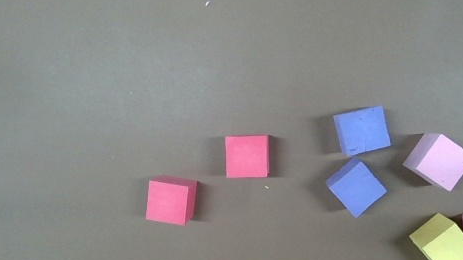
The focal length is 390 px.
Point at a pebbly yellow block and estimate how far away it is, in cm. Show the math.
Position in the image: (440, 239)
Edges: (428, 259), (461, 232)
Size in the image = √((461 - 428)² + (259 - 232)²) = 43 px
Physical size ≈ 6.1 cm
Depth = focal length · physical size / size in the image = 390 · 6.1 / 43 = 55.3 cm
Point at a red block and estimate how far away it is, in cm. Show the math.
Position in the image: (247, 150)
Edges: (226, 156), (268, 156)
Size in the image = 268 - 226 = 42 px
Physical size ≈ 6.0 cm
Depth = focal length · physical size / size in the image = 390 · 6.0 / 42 = 55.7 cm
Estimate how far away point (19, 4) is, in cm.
59.9
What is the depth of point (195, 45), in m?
0.60
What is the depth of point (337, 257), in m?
0.63
